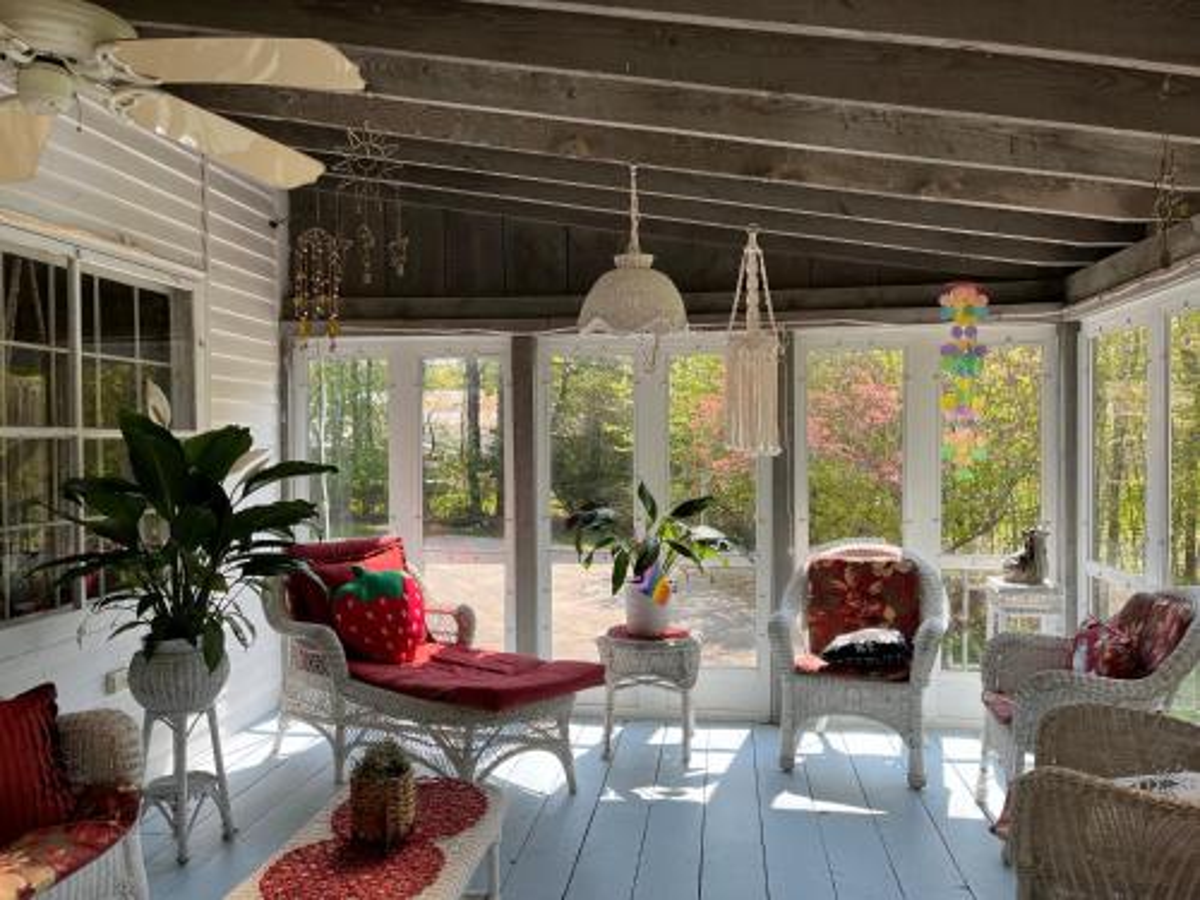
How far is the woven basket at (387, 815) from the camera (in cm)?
270.5
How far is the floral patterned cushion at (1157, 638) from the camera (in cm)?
374.8
